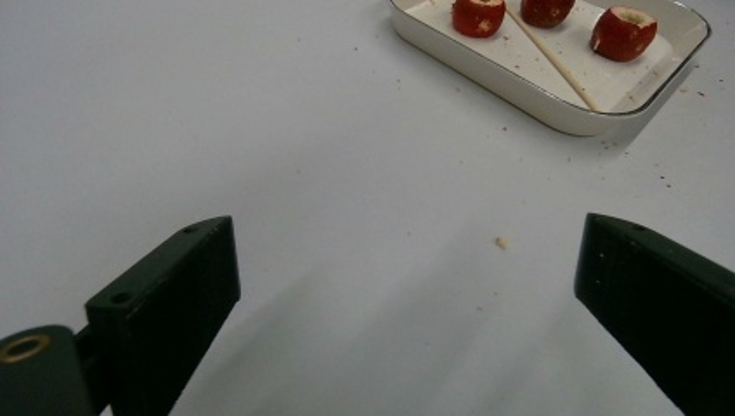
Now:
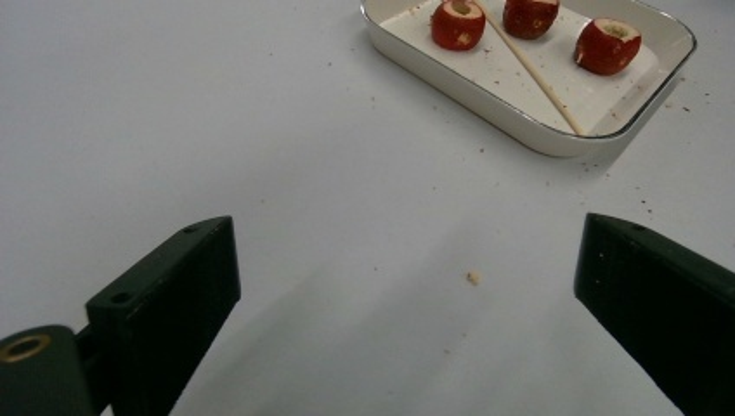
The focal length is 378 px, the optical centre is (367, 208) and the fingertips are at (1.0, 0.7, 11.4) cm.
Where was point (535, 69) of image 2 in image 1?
[553, 55]
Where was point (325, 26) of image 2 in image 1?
[349, 15]
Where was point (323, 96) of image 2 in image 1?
[350, 78]
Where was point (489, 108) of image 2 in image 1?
[511, 89]
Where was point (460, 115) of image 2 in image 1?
[482, 96]
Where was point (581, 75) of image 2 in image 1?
[598, 61]
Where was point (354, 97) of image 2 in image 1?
[380, 80]
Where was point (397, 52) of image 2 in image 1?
[422, 37]
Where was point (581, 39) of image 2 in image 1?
[598, 26]
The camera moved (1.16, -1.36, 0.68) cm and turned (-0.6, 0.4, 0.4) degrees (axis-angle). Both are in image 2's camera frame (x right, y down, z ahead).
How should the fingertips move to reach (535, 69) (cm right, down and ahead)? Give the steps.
Same point in image 1: (553, 55)
Lens distortion: small
Without the rotation = (553, 55) rotated by (0.6, -0.4, -0.4) degrees = (549, 50)
Shift in y = 50 − 69 = -19 px
Pixels from centre = 50 − 208 = -158 px
Depth = (focal length × move down − pixels from centre × move ahead) / shift = (378 × (-1.36) − (-158) × 0.68) / (-19) = (-514.08 − (-107.44)) / (-19) = -406.64 / (-19) = 21.4 cm
Right of the camera = (x − centre x) × depth / focal length = (535 − 367) × 21.4 / 378 = 9.5 cm
Down from the camera = (y − centre y) × depth / focal length = (69 − 208) × 21.4 / 378 = -7.9 cm
From the fingertips = (right, down, depth) − fingertips = (9.5, -7.9, 21.4) − (1.0, 0.7, 11.4) = (8.5, -8.6, 10.0) cm
Would closing now pinch that exact spot? no
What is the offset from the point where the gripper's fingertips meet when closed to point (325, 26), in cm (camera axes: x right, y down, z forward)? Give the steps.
Same point in image 1: (349, 15)
Lens distortion: small
Without the rotation = (349, 15) rotated by (0.6, -0.4, -0.4) degrees = (345, 10)
Shift in x = 345 − 325 = 20 px
Pixels from centre = 345 − 367 = -22 px
Depth = (focal length × move right − pixels from centre × move ahead) / shift = (378 × 1.16 − (-22) × 0.68) / 20 = (438.48 − (-14.96)) / 20 = 453.44 / 20 = 22.7 cm
Right of the camera = (x − centre x) × depth / focal length = (325 − 367) × 22.7 / 378 = -2.5 cm
Down from the camera = (y − centre y) × depth / focal length = (26 − 208) × 22.7 / 378 = -10.9 cm
From the fingertips = (right, down, depth) − fingertips = (-2.5, -10.9, 22.7) − (1.0, 0.7, 11.4) = (-3.5, -11.6, 11.3) cm
Would closing now pinch that exact spot? no
